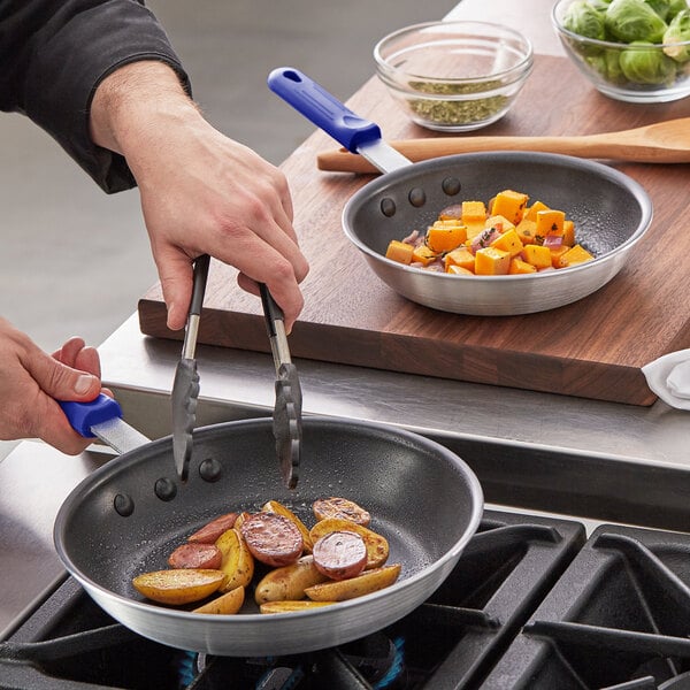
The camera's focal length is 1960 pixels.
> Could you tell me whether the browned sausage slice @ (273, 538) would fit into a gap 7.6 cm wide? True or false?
true
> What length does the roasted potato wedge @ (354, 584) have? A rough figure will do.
Estimated 5 cm.
